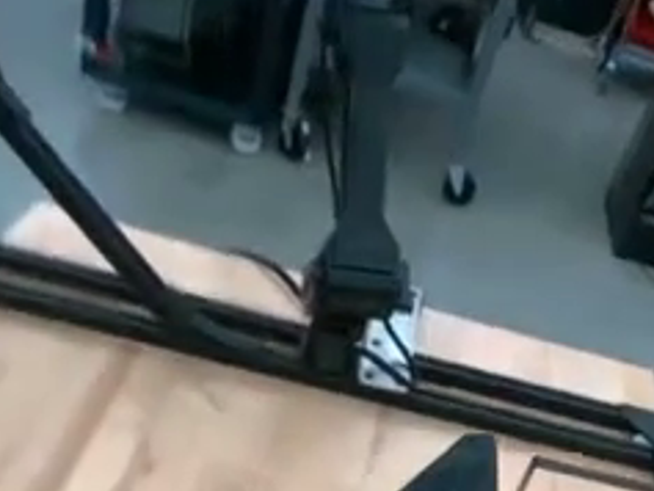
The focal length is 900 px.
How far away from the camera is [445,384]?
3.032ft

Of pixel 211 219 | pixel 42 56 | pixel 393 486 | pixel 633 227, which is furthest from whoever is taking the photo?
pixel 42 56

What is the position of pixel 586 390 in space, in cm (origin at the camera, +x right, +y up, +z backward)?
(29.3, -16.3, -96.6)

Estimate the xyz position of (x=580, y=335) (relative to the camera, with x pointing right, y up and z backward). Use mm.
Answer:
(773, -271, -2620)

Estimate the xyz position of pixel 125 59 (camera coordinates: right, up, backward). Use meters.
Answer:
(-0.622, 0.590, -3.083)

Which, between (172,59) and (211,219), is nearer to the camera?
(211,219)

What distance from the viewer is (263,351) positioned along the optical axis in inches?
35.73

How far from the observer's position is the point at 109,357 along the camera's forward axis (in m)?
0.887

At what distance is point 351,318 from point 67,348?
26.4 cm

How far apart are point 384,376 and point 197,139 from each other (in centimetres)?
225.0

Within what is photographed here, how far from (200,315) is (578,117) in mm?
3596

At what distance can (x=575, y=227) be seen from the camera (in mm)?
3200

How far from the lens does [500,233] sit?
3.050 m

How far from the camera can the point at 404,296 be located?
0.870 metres

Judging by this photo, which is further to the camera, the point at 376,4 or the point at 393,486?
the point at 376,4

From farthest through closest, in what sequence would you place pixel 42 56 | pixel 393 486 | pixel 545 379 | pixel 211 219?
pixel 42 56 → pixel 211 219 → pixel 545 379 → pixel 393 486

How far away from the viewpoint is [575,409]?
0.924m

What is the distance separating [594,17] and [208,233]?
2772mm

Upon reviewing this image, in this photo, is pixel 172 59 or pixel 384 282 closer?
pixel 384 282

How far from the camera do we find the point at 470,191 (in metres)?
3.213

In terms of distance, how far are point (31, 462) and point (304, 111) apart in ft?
8.260

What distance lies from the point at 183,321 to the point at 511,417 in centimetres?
34.0

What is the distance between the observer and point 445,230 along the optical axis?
117.52 inches
